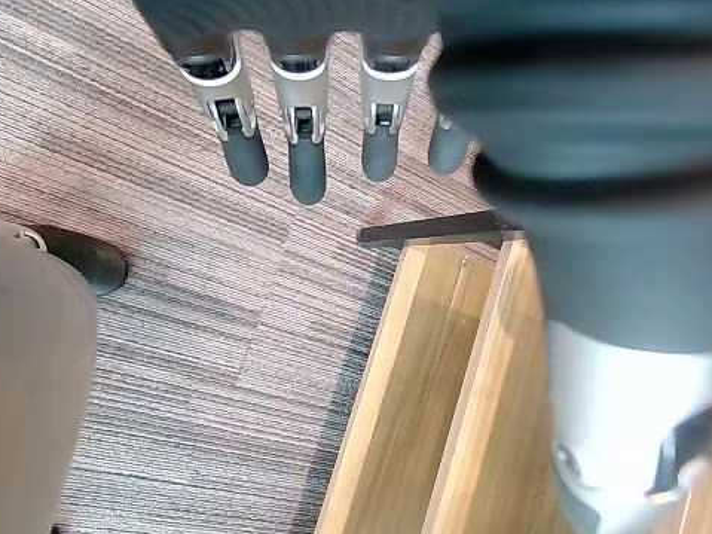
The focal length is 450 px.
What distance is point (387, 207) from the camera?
0.678m

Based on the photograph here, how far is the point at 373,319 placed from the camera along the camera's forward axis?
674 millimetres

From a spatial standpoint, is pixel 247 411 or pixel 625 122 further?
pixel 247 411

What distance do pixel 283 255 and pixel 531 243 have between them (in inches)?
21.60

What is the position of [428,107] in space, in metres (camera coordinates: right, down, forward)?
(0.112, -0.247, 0.707)

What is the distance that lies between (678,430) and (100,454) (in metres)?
0.593

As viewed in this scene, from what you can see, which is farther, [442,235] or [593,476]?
[442,235]

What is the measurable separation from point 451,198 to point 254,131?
2.013 ft

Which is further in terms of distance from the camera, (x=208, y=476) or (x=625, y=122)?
(x=208, y=476)

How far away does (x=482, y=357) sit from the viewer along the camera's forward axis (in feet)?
1.339

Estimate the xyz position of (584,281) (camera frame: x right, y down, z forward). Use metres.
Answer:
(0.032, 0.002, 0.067)

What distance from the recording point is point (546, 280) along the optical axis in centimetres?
7.3

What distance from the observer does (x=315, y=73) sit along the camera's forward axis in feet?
0.403

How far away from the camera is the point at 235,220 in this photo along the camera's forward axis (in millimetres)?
573

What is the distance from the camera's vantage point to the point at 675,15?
45mm

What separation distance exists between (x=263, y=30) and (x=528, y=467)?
414 millimetres

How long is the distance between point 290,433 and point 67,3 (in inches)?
23.10

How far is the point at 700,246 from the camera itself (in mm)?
57

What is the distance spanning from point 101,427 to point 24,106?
0.369m

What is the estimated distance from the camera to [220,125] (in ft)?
0.463

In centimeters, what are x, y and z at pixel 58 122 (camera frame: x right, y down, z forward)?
(-32.9, -16.0, 47.7)

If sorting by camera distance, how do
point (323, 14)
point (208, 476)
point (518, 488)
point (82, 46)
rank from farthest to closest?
point (208, 476) → point (82, 46) → point (518, 488) → point (323, 14)

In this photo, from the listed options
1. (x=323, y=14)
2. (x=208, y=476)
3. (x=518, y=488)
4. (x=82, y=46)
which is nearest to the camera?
(x=323, y=14)
